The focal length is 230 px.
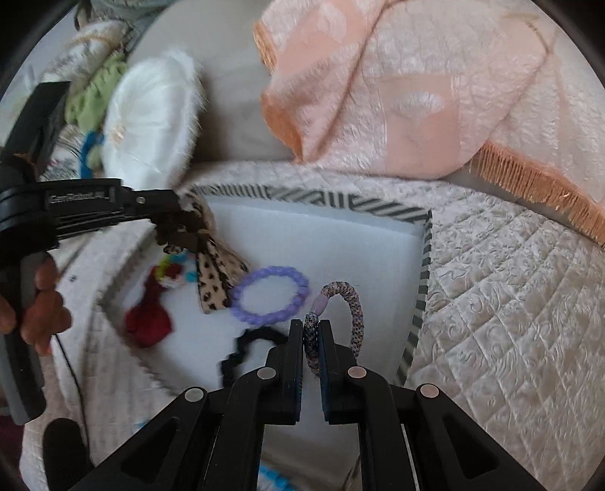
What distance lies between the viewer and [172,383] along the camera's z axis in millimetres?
172

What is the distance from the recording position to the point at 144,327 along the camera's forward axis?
197 mm

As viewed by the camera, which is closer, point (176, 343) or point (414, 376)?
point (414, 376)

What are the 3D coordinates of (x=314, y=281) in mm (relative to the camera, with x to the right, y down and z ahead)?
(9, 11, 207)

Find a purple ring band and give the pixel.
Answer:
(270,300)

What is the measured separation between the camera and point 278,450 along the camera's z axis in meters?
0.129

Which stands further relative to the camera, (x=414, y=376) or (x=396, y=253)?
(x=396, y=253)

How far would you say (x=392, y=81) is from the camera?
0.202 m

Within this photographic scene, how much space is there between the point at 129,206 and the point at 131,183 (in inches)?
13.88

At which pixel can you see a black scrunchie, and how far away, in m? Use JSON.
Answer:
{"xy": [246, 348], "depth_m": 0.173}

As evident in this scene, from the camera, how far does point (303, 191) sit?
23.9 centimetres

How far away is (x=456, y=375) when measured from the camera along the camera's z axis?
0.440ft

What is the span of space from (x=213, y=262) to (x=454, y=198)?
295mm

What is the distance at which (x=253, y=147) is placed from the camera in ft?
1.398

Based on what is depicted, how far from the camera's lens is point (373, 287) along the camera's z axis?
0.190m

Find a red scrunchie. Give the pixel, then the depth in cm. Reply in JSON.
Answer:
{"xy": [149, 319], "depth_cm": 20.6}

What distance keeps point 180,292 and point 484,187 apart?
0.402 meters

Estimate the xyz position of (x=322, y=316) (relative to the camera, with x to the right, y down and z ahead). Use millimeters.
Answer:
(14, 39, 183)

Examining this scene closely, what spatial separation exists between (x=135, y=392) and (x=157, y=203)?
0.624ft

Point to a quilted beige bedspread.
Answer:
(511, 302)

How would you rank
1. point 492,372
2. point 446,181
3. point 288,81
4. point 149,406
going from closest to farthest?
point 492,372, point 149,406, point 288,81, point 446,181

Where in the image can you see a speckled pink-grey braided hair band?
[354,314]
